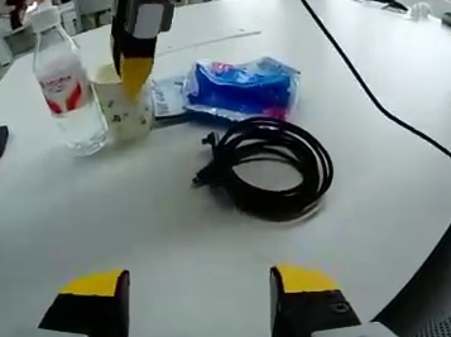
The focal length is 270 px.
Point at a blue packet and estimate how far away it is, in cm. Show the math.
Location: (235, 92)
Endpoints: (183, 90), (297, 87)
Apparent span = √((297 − 183)² + (90 − 87)²) = 114 px
Real span ≈ 14.1 cm
Distance from the camera = focal length × real span ÷ apparent span = 270 × 14.1 ÷ 114 = 33.4 cm
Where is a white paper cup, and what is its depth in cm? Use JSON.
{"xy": [129, 116], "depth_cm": 29.0}
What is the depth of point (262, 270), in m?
0.175
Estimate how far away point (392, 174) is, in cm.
22.1
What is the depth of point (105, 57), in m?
0.597
